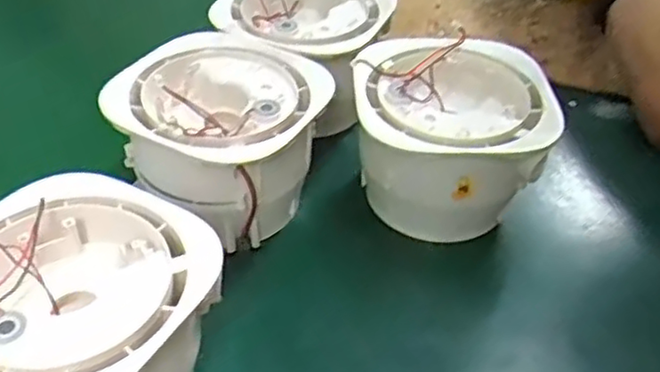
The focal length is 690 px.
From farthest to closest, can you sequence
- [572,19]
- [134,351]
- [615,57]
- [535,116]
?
[572,19] → [615,57] → [535,116] → [134,351]

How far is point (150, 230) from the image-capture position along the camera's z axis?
0.39m

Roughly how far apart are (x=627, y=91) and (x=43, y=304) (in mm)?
561

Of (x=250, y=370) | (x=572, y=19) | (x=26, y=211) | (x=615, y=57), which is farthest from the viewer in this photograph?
(x=572, y=19)

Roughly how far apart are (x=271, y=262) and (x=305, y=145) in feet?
0.29

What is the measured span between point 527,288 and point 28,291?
17.71 inches

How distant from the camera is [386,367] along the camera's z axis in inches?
17.34

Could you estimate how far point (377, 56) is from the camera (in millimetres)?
543

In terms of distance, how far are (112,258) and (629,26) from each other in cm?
64.5

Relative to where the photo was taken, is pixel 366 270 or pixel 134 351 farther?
pixel 366 270

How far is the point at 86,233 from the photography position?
1.306 ft

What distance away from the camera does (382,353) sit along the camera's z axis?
449 millimetres

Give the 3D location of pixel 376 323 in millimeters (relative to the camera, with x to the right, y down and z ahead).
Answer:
(32, 94, 468)

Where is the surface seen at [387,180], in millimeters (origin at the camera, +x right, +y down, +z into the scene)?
(40, -4, 479)

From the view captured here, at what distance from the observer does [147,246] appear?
1.249ft

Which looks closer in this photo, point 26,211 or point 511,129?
point 26,211

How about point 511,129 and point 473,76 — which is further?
point 473,76

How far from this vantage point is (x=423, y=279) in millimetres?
503

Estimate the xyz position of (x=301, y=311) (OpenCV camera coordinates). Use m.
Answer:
(-0.020, 0.085, 0.468)

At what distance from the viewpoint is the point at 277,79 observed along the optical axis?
0.50m

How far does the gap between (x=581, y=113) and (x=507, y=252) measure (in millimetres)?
160

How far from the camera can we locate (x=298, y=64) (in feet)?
1.68

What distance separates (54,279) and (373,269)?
8.86 inches
